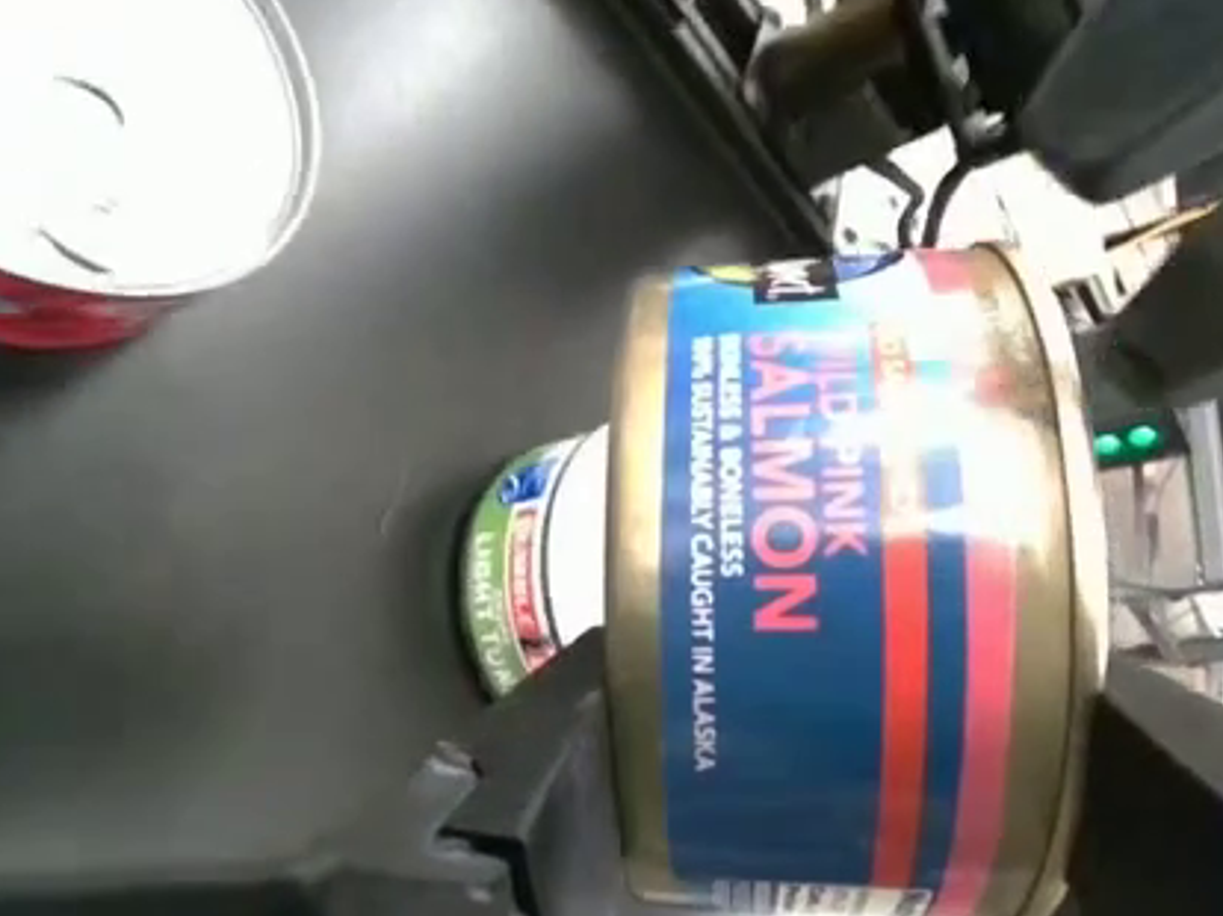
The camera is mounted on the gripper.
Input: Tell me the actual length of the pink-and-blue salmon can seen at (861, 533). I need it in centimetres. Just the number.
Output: 6.8
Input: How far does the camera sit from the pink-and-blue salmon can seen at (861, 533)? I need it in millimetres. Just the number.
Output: 86
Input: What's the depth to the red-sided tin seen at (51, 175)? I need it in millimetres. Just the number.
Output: 143
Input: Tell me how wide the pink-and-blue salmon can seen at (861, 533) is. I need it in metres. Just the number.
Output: 0.045
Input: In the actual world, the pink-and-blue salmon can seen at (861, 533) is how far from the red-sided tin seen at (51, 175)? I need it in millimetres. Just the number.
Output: 138
